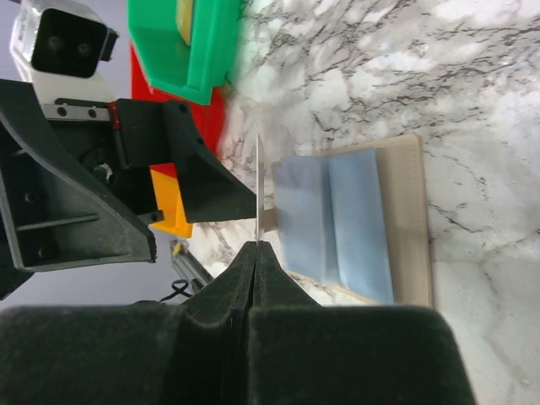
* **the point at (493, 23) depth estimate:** 0.135 m.
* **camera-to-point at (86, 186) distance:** 0.160 m.
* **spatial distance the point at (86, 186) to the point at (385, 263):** 0.164 m.
